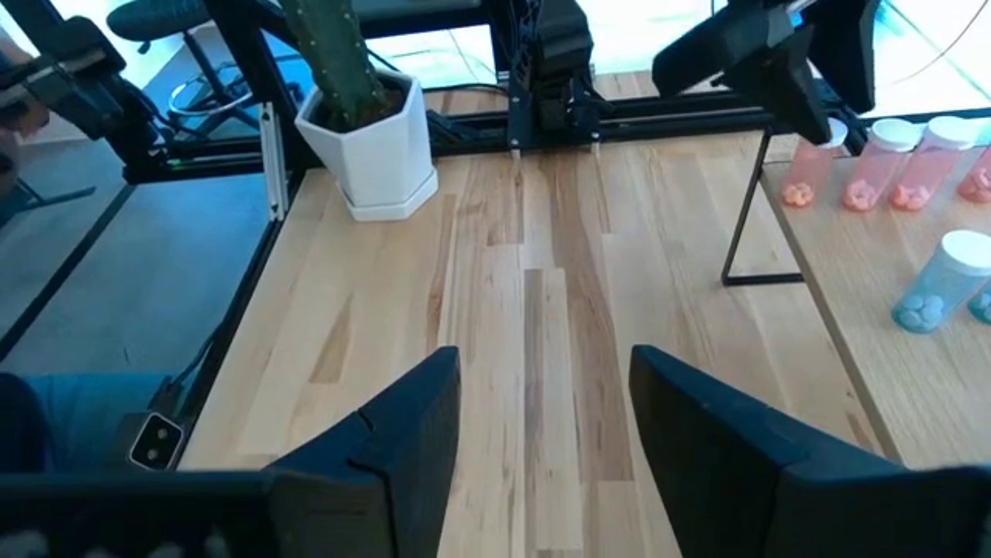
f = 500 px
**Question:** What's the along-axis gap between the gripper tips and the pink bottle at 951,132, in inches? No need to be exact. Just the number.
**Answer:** 9

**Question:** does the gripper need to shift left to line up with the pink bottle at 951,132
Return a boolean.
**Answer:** False

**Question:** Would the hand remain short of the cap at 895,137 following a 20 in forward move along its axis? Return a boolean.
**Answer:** False

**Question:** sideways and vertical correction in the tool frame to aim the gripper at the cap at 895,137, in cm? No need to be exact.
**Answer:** 24 right, 3 up

